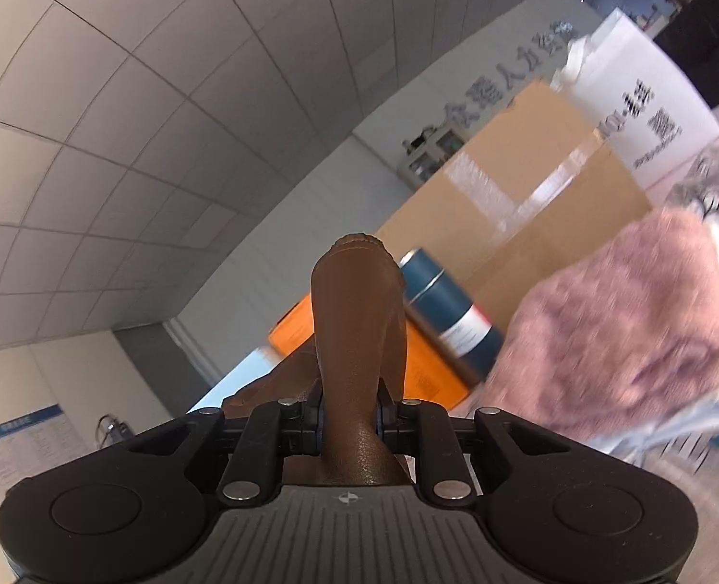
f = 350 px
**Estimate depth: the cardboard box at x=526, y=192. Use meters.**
0.46 metres, roughly.

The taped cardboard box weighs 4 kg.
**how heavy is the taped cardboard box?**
4 kg

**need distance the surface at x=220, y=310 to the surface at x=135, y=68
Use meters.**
I get 3.30 metres.

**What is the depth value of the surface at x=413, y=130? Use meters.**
The depth is 3.93 metres.

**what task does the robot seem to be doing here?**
Picking up or moving a brown item

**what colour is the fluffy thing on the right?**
It's a dusty pink.

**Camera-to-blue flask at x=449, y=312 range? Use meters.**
0.45 metres from the camera.

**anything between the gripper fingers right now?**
Yes, a smooth brown item that looks like leather or fabric is between the fingers.

